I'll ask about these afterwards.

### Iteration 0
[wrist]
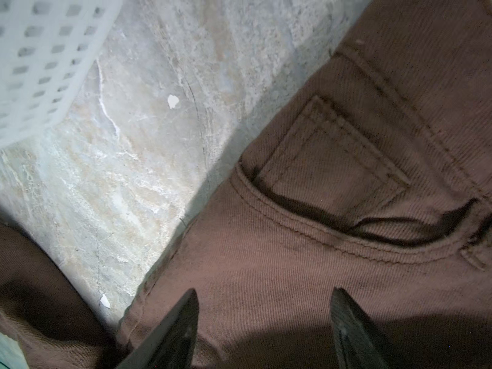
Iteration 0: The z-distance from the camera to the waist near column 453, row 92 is 7.2 cm.

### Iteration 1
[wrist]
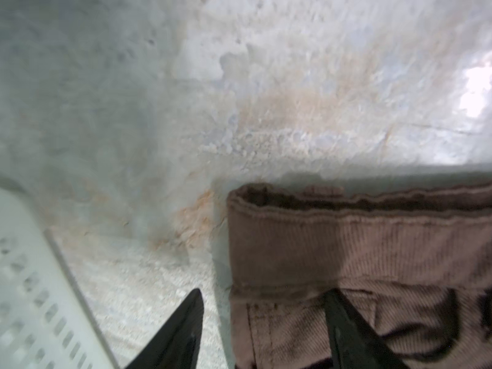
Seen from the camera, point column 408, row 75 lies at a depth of 5.7 cm.

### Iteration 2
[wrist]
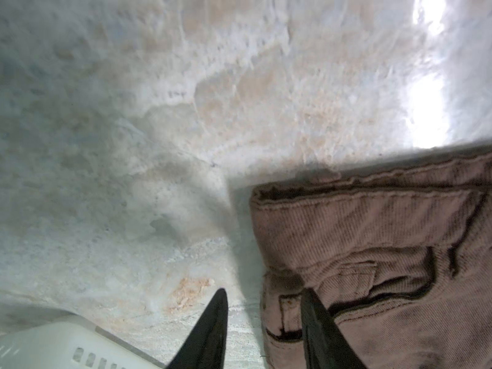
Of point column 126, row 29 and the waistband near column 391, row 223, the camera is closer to point column 126, row 29.
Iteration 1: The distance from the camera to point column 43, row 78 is 8.4 cm.
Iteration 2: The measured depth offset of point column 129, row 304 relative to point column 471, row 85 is 9.0 cm.
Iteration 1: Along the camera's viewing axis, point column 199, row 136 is 8.0 cm out.
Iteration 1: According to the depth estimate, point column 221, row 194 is 8.8 cm from the camera.
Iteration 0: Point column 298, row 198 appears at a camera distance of 10.6 cm.
